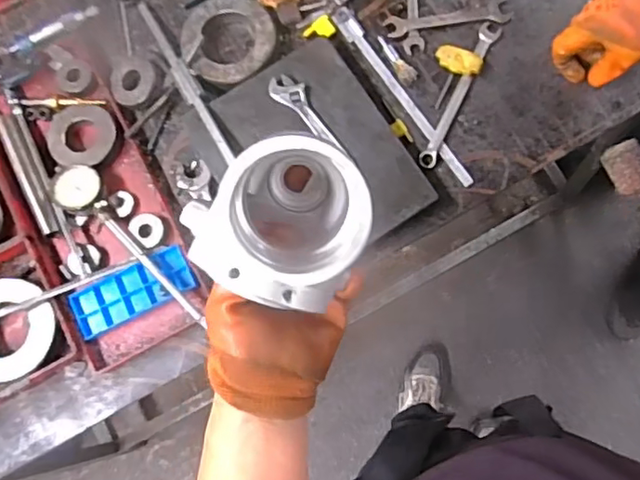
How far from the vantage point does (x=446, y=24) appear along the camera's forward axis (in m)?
0.737

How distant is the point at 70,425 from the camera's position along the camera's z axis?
73.6 centimetres

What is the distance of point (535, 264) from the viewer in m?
1.524

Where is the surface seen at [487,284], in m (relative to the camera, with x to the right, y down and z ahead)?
(0.476, 0.124, 1.574)

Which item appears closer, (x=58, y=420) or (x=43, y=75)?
(x=58, y=420)

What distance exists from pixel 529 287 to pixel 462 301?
19.3 cm

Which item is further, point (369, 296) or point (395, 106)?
point (369, 296)

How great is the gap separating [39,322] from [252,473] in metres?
0.450

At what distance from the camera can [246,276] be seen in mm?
314

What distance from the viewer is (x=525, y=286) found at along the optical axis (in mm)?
1546

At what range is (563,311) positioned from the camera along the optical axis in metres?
1.508

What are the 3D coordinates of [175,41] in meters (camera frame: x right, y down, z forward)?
(-0.173, -0.249, 0.794)

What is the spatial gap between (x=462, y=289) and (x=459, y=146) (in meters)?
0.947

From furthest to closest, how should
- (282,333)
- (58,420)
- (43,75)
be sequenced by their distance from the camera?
(43,75)
(58,420)
(282,333)

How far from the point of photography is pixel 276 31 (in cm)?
76.1

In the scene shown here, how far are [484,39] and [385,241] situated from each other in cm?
28.7

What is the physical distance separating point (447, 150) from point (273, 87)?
0.716ft

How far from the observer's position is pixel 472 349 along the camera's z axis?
1.586 m

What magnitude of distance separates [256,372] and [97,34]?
0.619 metres

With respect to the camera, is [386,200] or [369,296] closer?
[386,200]

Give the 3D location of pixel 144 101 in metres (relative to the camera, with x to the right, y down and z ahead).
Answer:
(-0.207, -0.169, 0.780)

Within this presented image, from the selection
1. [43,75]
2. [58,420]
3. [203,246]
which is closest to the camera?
[203,246]

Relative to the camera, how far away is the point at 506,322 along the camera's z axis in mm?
1574
